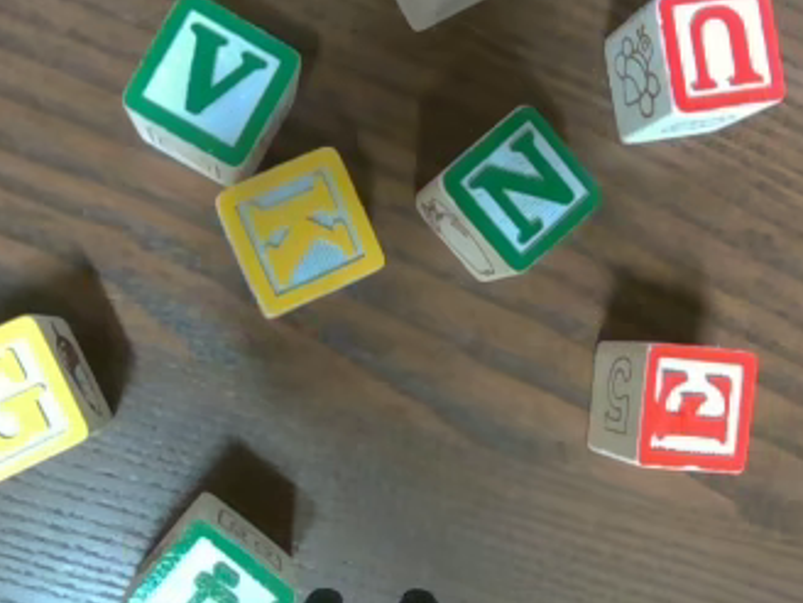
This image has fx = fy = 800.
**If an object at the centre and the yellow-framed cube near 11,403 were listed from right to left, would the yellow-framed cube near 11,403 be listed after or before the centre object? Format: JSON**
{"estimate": "after"}

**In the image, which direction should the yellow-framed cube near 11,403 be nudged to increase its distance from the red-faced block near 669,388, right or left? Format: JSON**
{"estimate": "left"}

